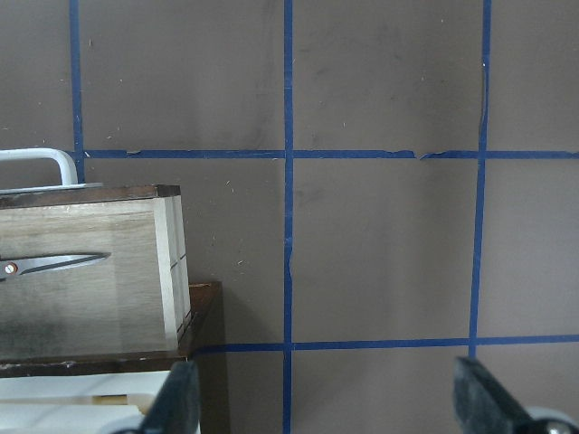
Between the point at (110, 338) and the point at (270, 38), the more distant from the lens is the point at (270, 38).
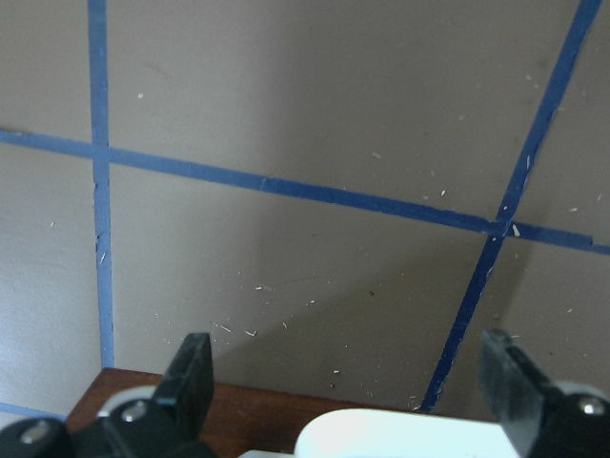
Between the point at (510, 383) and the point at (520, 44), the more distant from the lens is the point at (520, 44).
